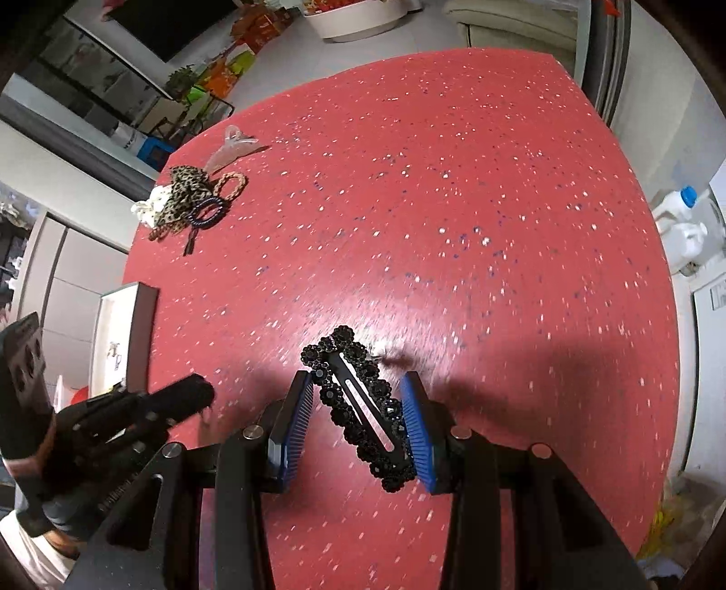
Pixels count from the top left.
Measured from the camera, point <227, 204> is 0.293 metres away.
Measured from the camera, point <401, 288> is 0.197 metres away.
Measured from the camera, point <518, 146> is 0.188 metres away.
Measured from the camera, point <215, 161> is 0.320 metres away.
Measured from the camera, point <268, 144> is 0.309 metres away.
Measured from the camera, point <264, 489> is 0.063 metres away.
